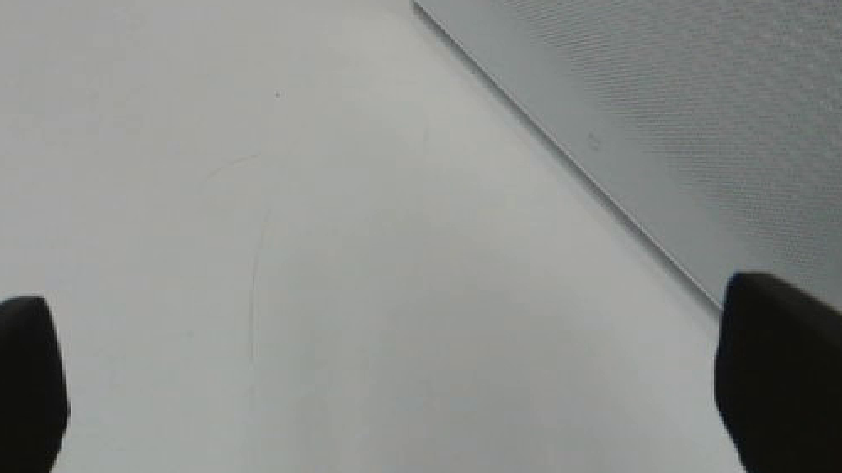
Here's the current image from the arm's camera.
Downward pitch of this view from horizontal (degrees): 55°
